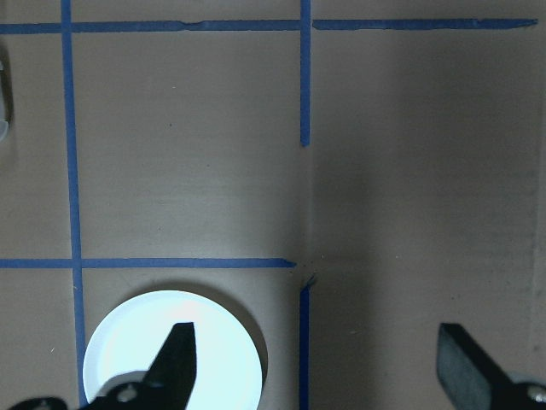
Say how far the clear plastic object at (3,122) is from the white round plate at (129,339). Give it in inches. 10.1 inches
